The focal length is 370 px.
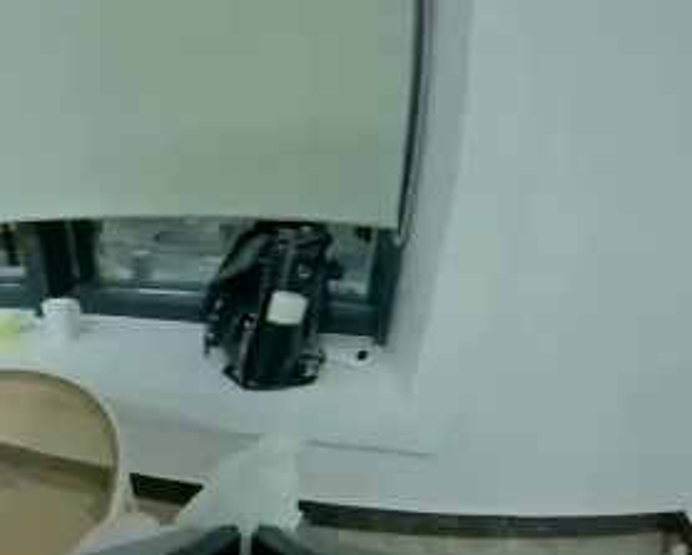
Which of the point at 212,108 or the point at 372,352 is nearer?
the point at 212,108

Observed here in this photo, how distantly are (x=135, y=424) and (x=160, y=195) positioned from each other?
0.49 metres

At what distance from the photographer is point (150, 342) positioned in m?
0.79

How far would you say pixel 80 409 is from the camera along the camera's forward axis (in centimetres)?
47.1

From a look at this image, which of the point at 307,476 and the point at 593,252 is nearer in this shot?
the point at 593,252

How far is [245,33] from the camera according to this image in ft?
2.10

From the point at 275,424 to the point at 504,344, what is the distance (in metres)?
0.43

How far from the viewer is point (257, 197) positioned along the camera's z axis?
2.391 feet

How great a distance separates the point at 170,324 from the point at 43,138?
1.770ft

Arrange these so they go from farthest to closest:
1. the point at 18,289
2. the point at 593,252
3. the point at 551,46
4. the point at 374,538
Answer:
the point at 18,289, the point at 374,538, the point at 593,252, the point at 551,46

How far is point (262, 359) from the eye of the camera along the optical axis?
64.8 cm

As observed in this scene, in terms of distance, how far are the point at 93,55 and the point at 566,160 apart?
33.72 inches

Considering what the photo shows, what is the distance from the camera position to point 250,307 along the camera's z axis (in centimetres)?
65.6

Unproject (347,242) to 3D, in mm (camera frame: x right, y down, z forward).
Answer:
(4, -82, 904)

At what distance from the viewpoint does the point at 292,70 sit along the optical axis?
666mm

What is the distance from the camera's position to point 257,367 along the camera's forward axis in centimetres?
65.0

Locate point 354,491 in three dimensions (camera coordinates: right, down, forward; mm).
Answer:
(35, 458, 743)

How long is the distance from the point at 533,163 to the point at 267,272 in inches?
17.57

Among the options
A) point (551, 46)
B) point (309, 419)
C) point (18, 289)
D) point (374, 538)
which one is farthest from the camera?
point (18, 289)

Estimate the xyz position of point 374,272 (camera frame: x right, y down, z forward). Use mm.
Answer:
(68, -12, 914)

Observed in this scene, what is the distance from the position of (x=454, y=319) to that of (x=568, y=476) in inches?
20.15

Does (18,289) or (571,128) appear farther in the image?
(18,289)

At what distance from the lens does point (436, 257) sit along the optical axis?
1.984ft
